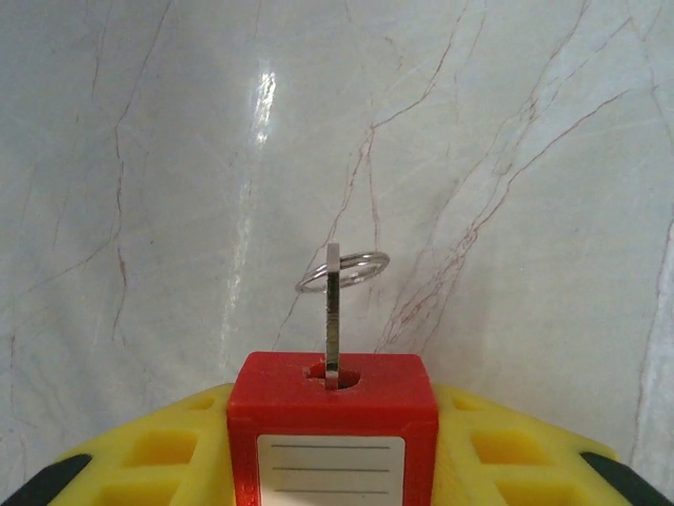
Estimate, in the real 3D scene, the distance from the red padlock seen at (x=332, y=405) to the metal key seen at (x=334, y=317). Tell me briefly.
Roughly 0.015 metres.
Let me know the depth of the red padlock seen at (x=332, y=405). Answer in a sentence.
It's about 0.072 metres away.
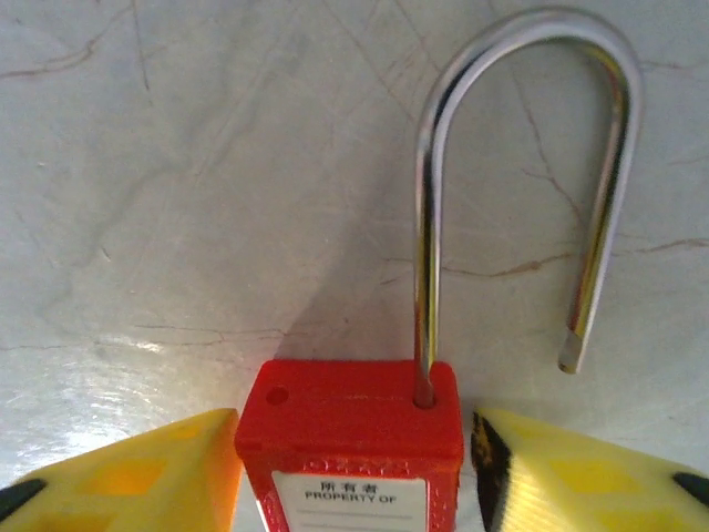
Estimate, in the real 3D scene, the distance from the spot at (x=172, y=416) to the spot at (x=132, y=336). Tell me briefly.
Roughly 0.026 metres.
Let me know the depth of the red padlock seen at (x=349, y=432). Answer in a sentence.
It's about 0.073 metres away.
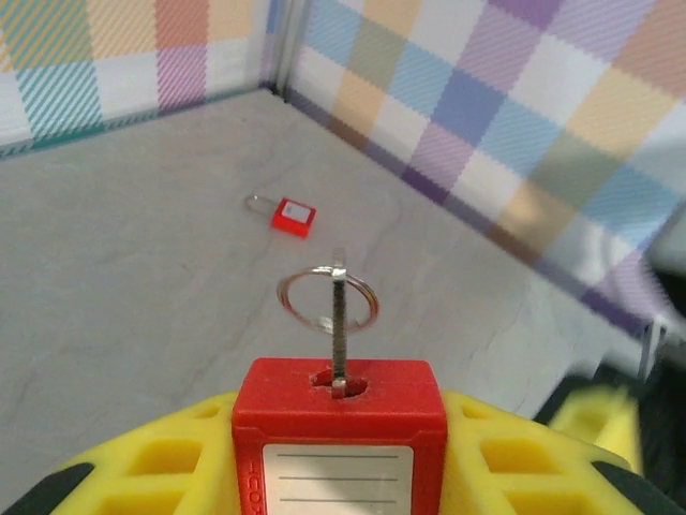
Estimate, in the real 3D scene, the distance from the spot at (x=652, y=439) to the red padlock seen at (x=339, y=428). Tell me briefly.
Roughly 0.141 metres.
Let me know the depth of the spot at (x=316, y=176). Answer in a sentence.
It's about 0.610 metres away.
